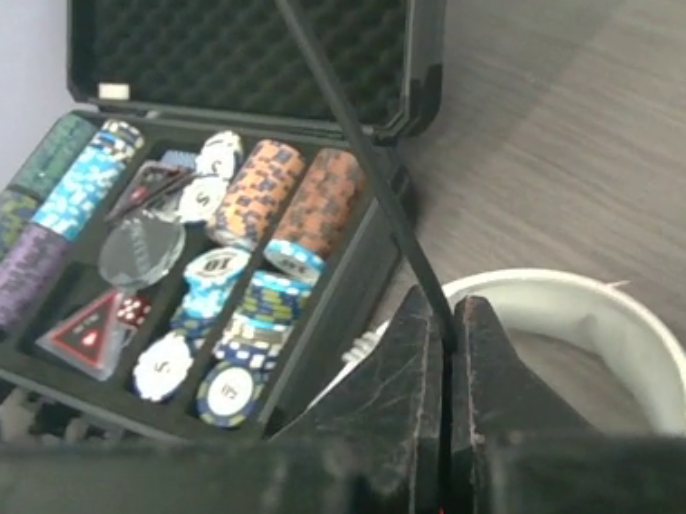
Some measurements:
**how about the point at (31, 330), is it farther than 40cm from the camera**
Yes

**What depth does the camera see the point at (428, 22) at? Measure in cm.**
Roughly 47.8cm

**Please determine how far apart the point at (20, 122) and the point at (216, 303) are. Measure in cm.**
Roughly 35.2cm

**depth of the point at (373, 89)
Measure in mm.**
Roughly 511mm

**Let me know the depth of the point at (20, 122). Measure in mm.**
Roughly 730mm

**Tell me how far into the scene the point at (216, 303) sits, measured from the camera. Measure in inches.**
Roughly 19.1in

